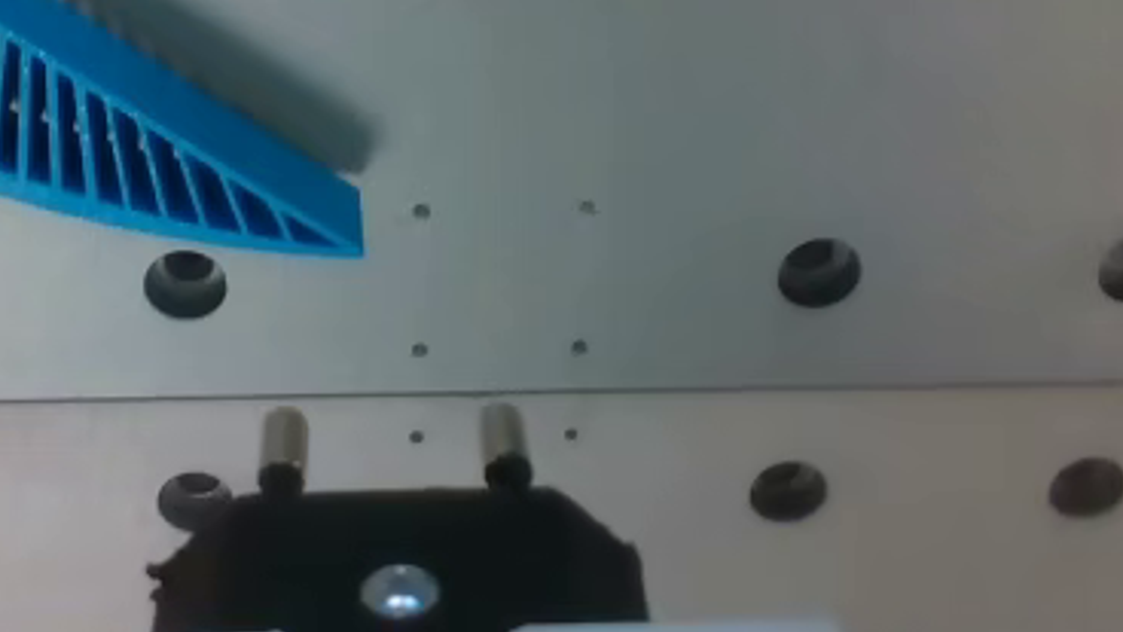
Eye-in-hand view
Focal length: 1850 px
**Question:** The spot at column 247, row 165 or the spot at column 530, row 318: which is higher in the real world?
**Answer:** The spot at column 247, row 165.

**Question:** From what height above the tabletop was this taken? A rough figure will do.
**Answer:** 35 cm.

